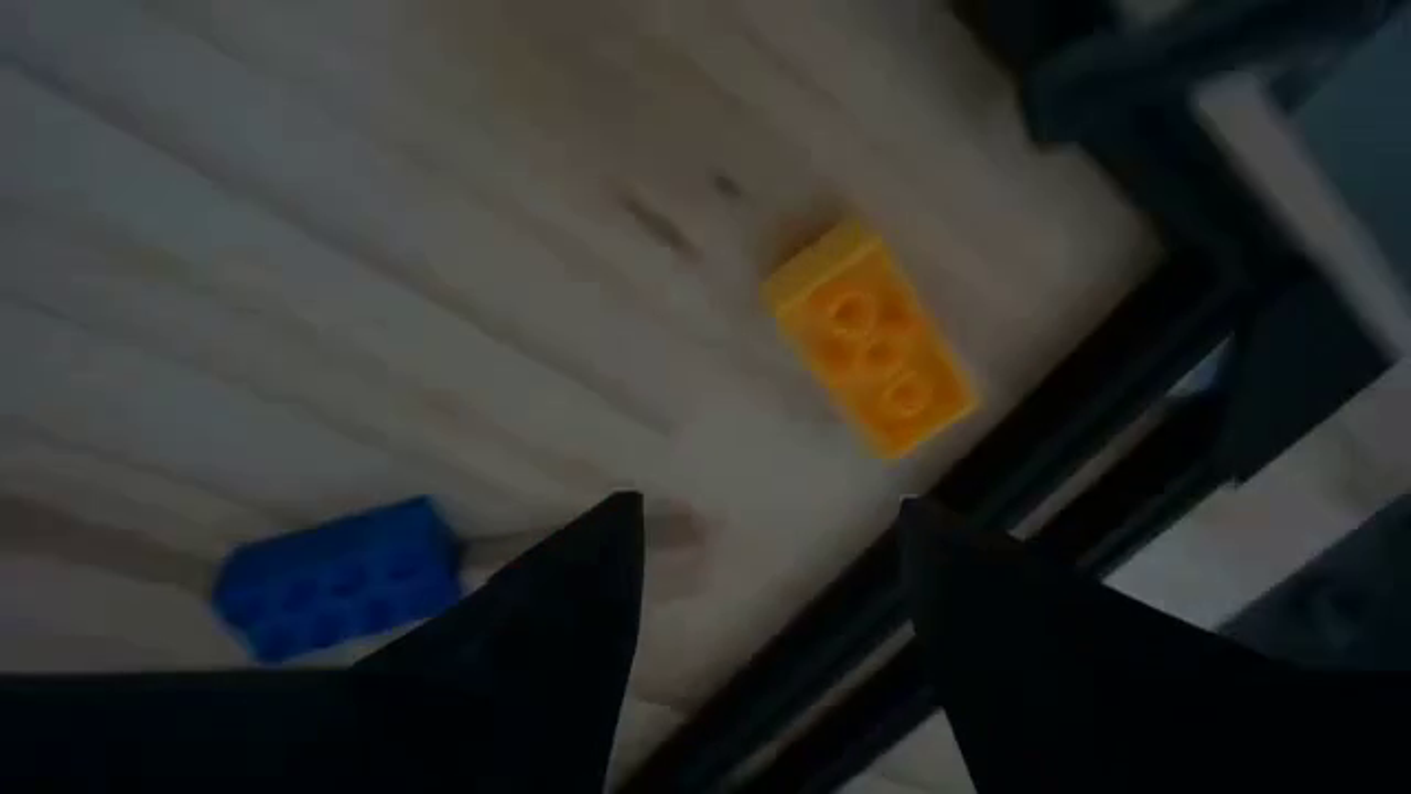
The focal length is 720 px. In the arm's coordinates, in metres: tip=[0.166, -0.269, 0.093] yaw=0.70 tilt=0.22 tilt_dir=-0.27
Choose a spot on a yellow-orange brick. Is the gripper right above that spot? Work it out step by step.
Yellow-orange brick: pixel (841, 296)
Where the gripper would land: (702, 278)
Offset right in the picture ≈ 0.033 m
Offset up in the picture ≈ 0.001 m
Picture right, in the arm's axes = (cos(yaw), sin(yaw)) = (cos(0.70), sin(0.70)) = (0.765, 0.644)
Picture up, in the arm's axes = (-sin(yaw), cos(yaw)) = (-0.644, 0.765)
Move = offset right × picture right + offset up × picture up = 0.033 × (0.765, 0.644) + 0.001 × (-0.644, 0.765) = (0.025, 0.022) m
Goal = tip + move = (0.166, -0.269) + (0.025, 0.022) = (0.191, -0.247) m
Length of the move = √(0.025² + 0.022²) = 0.033 m
Lined up (within 0.02 m)? 0.033 ≥ 0.02, so no
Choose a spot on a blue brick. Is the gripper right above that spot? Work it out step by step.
Blue brick: pixel (320, 585)
Where the gripper would land: (702, 278)
Offset right in the picture ≈ -0.117 m
Offset up in the picture ≈ -0.082 m
Picture right, in the arm's axes = (cos(yaw), sin(yaw)) = (cos(0.70), sin(0.70)) = (0.765, 0.644)
Picture up, in the arm's axes = (-sin(yaw), cos(yaw)) = (-0.644, 0.765)
Move = offset right × picture right + offset up × picture up = -0.117 × (0.765, 0.644) + (-0.082) × (-0.644, 0.765) = (-0.037, -0.138) m
Goal = tip + move = (0.166, -0.269) + (-0.037, -0.138) = (0.129, -0.407) m
Length of the move = √((-0.037)² + (-0.138)²) = 0.143 m
Lined up (within 0.02 m)? 0.143 ≥ 0.02, so no
